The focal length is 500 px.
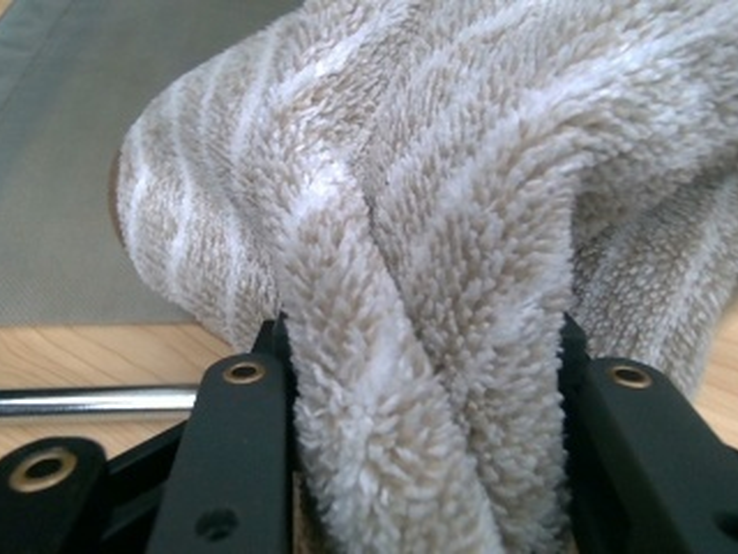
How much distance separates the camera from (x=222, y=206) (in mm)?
95

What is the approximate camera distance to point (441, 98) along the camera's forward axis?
78 millimetres

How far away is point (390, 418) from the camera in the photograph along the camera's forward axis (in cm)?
6.6

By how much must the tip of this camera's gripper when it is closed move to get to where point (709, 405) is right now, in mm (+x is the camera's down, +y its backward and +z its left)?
(34, -47, -101)

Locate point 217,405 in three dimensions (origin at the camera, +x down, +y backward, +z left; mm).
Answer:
(17, -65, 20)

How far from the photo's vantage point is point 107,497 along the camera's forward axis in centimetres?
6.0

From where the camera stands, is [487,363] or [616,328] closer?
[487,363]

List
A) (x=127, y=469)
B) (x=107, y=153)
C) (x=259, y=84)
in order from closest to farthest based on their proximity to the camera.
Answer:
(x=127, y=469) < (x=259, y=84) < (x=107, y=153)

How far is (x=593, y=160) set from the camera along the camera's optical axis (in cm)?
6.9

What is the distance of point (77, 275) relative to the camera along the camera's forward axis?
17.2cm

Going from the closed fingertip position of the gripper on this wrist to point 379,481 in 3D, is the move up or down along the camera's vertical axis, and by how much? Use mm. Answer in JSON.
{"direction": "down", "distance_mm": 19}

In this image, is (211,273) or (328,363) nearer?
(328,363)

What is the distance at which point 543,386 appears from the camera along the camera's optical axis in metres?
0.070

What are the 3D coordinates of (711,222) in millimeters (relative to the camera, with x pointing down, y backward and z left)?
(-10, -88, -60)

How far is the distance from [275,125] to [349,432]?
0.051 m

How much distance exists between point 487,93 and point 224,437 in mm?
60

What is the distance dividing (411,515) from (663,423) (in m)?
0.033

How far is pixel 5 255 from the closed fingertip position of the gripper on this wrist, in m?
0.152

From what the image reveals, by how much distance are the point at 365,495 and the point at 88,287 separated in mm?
145

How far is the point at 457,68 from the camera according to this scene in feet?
0.258

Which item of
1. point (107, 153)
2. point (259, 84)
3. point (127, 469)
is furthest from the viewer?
point (107, 153)

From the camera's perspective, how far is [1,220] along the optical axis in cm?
18.6

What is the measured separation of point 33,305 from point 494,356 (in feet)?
0.521

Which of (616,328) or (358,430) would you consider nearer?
(358,430)

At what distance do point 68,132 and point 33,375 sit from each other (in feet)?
0.402

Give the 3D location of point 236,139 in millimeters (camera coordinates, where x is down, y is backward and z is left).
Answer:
(-24, -89, 24)

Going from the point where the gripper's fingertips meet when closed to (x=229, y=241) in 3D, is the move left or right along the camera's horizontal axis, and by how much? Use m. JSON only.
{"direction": "left", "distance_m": 0.035}
